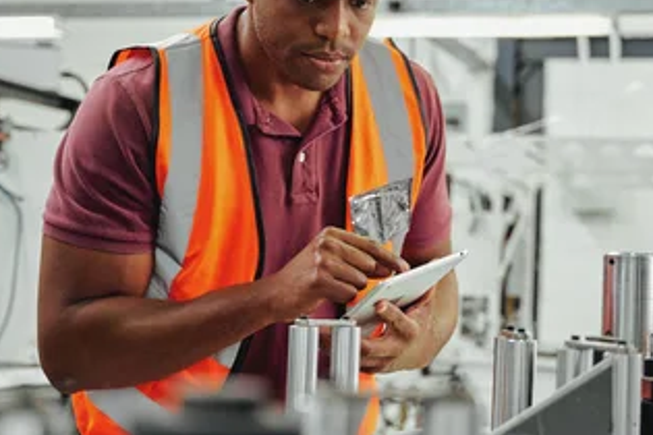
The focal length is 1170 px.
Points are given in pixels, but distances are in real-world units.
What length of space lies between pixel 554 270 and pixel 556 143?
122 cm

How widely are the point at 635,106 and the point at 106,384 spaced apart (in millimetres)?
4638

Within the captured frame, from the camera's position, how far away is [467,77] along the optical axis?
6.25 meters

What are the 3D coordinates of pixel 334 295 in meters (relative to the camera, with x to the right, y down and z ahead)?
(0.01, 0.08, 1.24)

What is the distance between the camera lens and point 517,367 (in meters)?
0.91

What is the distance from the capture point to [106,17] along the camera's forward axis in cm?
650

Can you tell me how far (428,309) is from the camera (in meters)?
1.54

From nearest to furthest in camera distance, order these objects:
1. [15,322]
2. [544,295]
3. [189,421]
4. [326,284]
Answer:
[189,421]
[326,284]
[15,322]
[544,295]

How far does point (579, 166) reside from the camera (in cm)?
436

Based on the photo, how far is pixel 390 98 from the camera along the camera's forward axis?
1.56m

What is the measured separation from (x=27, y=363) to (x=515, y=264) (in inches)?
92.8

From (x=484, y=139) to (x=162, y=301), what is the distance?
3.29 meters

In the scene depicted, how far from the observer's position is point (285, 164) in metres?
1.45

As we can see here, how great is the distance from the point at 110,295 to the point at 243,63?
34 centimetres

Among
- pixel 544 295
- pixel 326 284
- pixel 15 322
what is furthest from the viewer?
pixel 544 295

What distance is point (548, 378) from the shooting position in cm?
443

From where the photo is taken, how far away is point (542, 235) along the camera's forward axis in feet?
18.4

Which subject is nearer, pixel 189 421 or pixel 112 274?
pixel 189 421

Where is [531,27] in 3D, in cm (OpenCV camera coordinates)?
(80, -73, 450)

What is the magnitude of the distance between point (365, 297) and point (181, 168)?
0.96 feet

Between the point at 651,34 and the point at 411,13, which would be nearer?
the point at 411,13

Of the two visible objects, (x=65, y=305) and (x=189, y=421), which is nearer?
(x=189, y=421)

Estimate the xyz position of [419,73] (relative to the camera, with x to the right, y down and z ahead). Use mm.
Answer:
(130, -201, 1620)
